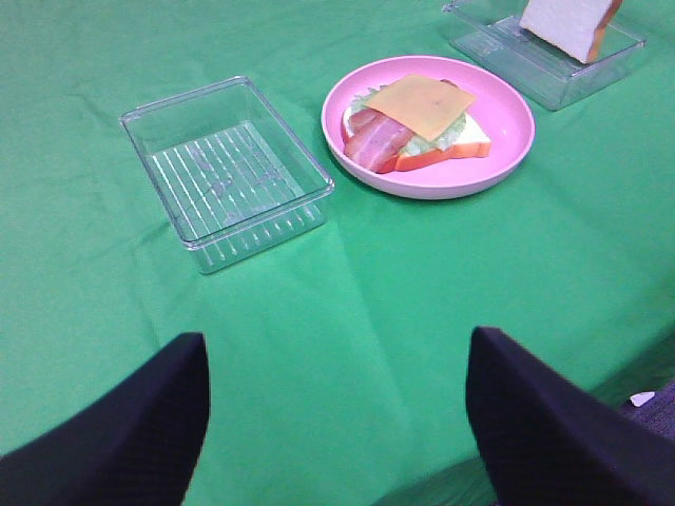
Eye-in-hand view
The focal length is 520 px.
- For the log: distance between the surface at (442, 361) and the surface at (558, 18) in centimetres?
- ~47.1 cm
- From where this photo was taken, how far away is the surface at (442, 361) in centimetres?
- ~38.5 cm
- What is the distance between the camera and the surface at (72, 452) in centimetres?
- ~7.1 cm
